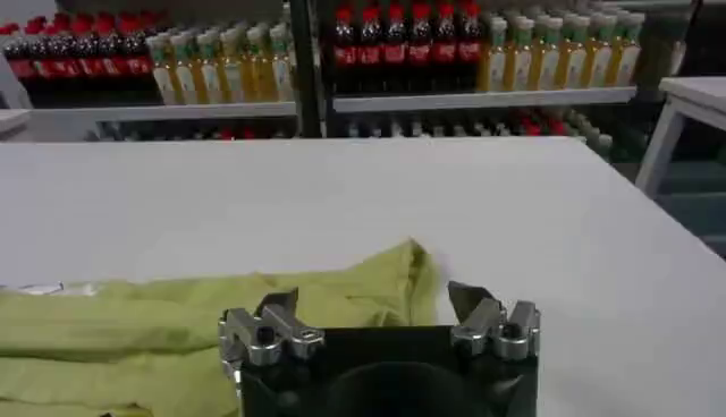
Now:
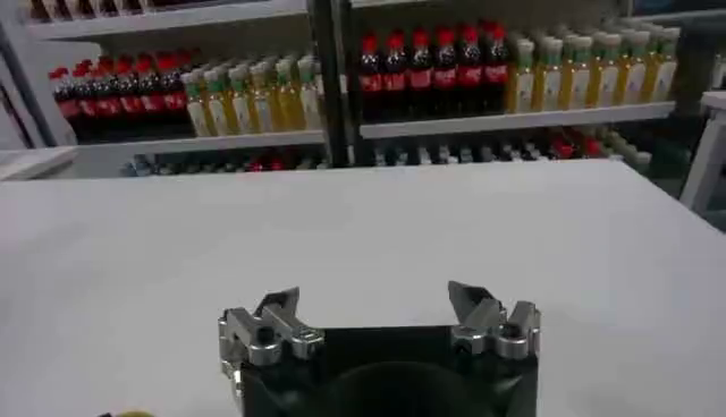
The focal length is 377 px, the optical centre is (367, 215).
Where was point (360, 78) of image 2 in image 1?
[334, 50]
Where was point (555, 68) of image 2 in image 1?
[526, 48]
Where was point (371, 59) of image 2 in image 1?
[345, 31]
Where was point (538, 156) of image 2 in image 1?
[508, 135]
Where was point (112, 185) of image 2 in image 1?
[72, 150]
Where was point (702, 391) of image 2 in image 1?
[623, 340]
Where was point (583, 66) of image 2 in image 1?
[553, 47]
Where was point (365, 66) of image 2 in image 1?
[340, 37]
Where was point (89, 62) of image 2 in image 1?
[43, 19]
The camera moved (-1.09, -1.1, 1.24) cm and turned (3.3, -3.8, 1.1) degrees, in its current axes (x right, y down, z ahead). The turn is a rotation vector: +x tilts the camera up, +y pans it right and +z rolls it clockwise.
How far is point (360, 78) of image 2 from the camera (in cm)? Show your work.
Same point in image 1: (334, 50)
Lens distortion: small
With the camera's turn undone = (334, 50) rotated by (-3.3, 3.8, -1.1) degrees = (357, 76)
Shift in x = 357 - 360 = -3 px, too small to triangulate
Depth ≈ 109.8 cm
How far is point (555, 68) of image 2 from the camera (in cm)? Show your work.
Same point in image 1: (526, 48)
Lens distortion: small
With the camera's turn undone = (526, 48) rotated by (-3.3, 3.8, -1.1) degrees = (549, 66)
Shift in x = 549 - 555 = -6 px, too small to triangulate
Depth ≈ 103.5 cm
